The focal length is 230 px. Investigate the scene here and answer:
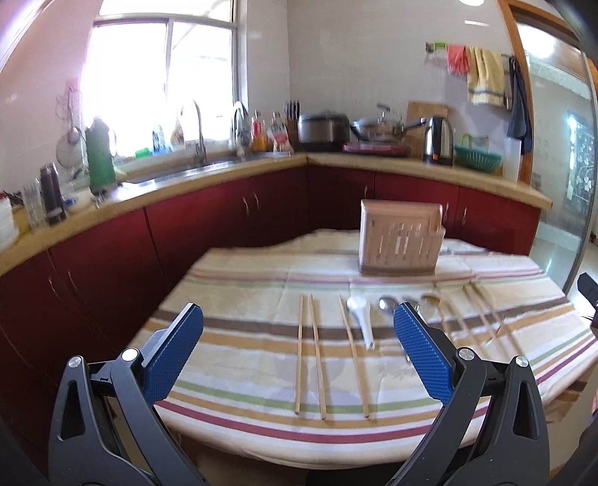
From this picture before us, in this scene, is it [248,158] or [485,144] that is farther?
[248,158]

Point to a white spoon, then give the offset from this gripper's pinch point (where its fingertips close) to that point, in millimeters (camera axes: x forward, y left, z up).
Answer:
(362, 318), offset (220, -103, -91)

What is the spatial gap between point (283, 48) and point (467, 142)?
5.195 feet

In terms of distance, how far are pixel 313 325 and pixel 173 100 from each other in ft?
4.760

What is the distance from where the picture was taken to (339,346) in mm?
316

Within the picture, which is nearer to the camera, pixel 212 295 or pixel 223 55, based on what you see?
pixel 212 295

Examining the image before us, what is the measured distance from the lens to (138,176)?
950 millimetres

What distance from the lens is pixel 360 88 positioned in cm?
128.8

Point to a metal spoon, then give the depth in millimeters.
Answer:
[387, 304], 387 millimeters

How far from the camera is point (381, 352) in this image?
297 mm

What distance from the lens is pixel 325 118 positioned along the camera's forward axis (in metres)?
1.106

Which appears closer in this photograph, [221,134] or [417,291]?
[417,291]

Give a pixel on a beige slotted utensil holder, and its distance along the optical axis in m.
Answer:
(402, 239), 0.432 m

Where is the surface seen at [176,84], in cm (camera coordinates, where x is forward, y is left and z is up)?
(103.3, 76.2, 97.5)

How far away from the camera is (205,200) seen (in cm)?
72.4

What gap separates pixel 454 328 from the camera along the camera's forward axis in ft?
1.022

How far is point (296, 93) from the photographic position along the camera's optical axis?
1.611 m

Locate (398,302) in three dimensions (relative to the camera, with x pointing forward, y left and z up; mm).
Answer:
(386, -181, -113)

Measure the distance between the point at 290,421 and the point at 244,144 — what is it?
1393mm

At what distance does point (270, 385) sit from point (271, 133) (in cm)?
132.4
